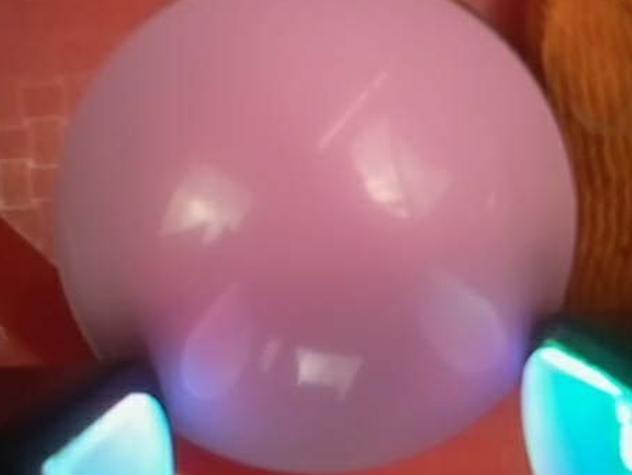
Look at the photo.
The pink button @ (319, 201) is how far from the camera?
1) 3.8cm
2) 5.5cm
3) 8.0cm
2)
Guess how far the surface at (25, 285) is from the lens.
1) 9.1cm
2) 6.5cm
1)
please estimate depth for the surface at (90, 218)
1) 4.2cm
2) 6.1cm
2)
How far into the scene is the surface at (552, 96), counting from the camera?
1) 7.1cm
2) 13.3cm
1)
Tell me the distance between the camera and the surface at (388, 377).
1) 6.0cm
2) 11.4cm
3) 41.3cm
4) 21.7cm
1)
